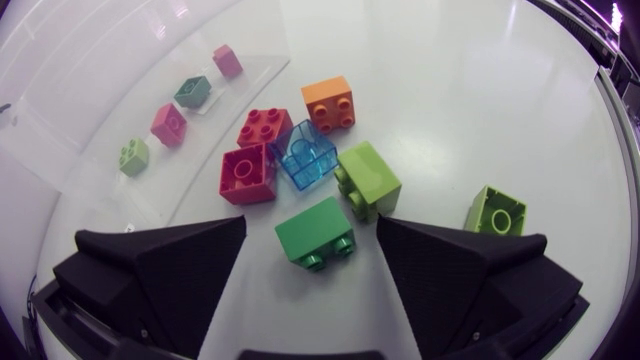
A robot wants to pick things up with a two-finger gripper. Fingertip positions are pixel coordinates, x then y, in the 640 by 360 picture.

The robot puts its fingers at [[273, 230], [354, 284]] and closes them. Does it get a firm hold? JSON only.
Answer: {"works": true}

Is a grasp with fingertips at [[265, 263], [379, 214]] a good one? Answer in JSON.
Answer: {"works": false, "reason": "blocked"}

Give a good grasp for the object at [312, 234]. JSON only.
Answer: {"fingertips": [[293, 203], [353, 291]]}

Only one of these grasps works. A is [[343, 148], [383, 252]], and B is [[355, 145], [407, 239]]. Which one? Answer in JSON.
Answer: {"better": "B", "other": "blocked"}

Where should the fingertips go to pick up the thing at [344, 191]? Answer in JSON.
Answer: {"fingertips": [[336, 149], [404, 246]]}

